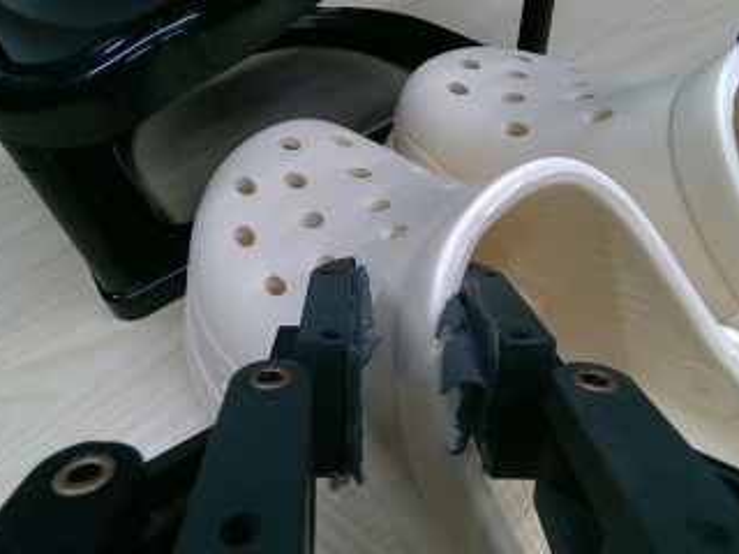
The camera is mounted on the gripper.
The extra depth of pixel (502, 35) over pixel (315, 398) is eleven inches.
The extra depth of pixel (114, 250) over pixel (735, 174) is three inches.
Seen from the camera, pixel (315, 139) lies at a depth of seven inches.
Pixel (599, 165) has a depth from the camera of five inches.
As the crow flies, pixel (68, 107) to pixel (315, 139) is three inches.
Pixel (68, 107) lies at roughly six inches from the camera.
